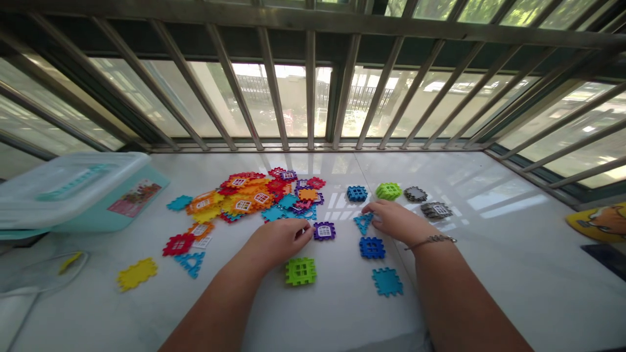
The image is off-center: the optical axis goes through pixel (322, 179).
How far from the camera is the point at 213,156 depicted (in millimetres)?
597

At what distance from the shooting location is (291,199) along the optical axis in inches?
16.56

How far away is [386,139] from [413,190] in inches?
11.37

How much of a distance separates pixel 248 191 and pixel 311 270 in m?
0.285

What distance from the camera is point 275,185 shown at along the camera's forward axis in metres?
0.464

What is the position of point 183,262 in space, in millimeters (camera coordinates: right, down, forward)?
(-284, 226, 309)

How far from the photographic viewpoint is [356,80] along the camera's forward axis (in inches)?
208.66

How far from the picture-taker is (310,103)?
0.447 m

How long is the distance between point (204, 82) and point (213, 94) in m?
0.137

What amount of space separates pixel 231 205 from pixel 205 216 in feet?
0.219

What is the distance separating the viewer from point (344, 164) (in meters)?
0.745

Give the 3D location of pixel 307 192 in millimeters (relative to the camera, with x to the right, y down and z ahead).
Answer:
(-44, 54, 438)

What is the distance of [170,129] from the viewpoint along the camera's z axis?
2.244ft

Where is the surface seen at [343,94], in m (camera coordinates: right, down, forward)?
(0.059, -0.318, 0.433)

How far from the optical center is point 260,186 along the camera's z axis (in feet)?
1.433

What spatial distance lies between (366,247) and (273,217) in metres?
0.239

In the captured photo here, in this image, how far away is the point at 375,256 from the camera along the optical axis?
1.069 feet
